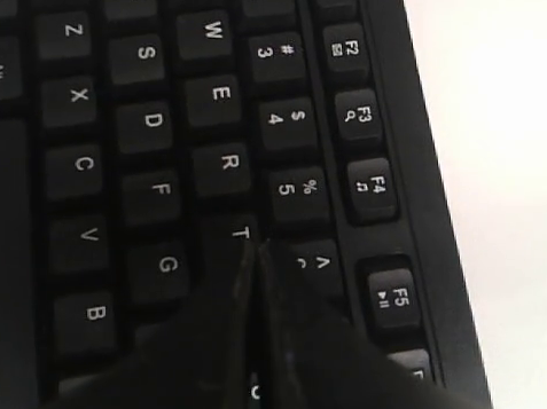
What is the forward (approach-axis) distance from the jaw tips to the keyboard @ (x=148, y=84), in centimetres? about 4.8 centimetres
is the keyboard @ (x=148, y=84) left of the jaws yes
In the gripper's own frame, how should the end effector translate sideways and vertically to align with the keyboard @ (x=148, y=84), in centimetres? left: 2.8 centimetres and up: 3.8 centimetres
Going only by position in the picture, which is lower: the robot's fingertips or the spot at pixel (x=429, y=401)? the spot at pixel (x=429, y=401)
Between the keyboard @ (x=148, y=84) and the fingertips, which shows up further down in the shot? the fingertips
